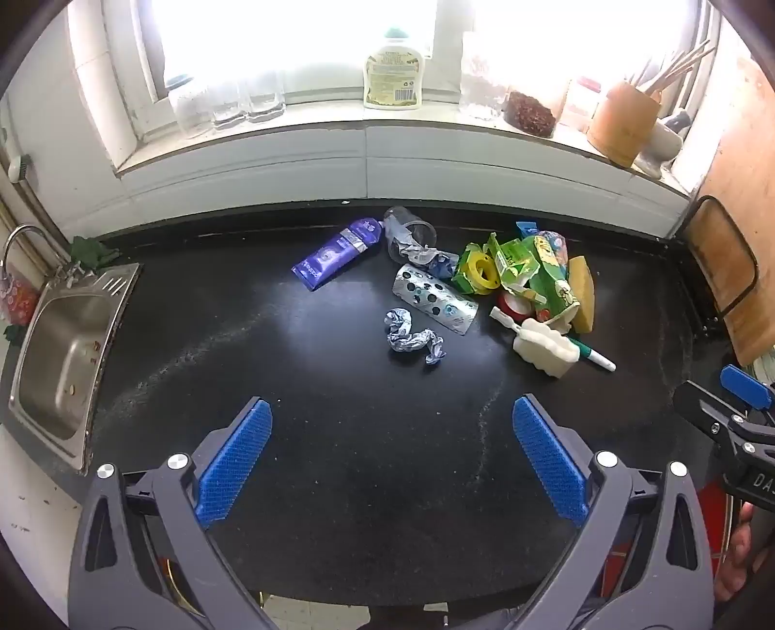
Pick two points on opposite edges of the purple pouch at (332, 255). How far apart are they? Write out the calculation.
True span ≈ 14.0 cm
Edge pixels: (300, 280), (378, 222)
Span in pixels = √((378 − 300)² + (280 − 222)²) = 97 px
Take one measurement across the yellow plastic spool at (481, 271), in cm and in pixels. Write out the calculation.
True span ≈ 5.8 cm
Edge pixels: (470, 252), (492, 290)
Span in pixels = √((492 − 470)² + (290 − 252)²) = 44 px
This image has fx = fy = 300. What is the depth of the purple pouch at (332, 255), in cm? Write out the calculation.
Depth = focal length × true span / span in pixels = 300 × 14.0 / 97 = 43.3 cm
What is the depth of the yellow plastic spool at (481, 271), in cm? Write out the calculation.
Depth = focal length × true span / span in pixels = 300 × 5.8 / 44 = 39.5 cm
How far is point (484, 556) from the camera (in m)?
0.23
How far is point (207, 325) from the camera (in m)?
0.36
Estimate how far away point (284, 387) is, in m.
0.32
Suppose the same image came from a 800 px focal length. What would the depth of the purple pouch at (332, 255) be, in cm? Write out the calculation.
Depth = focal length × true span / span in pixels = 800 × 14.0 / 97 = 115.5 cm
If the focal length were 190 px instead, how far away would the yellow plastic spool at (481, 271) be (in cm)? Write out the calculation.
Depth = focal length × true span / span in pixels = 190 × 5.8 / 44 = 25.0 cm
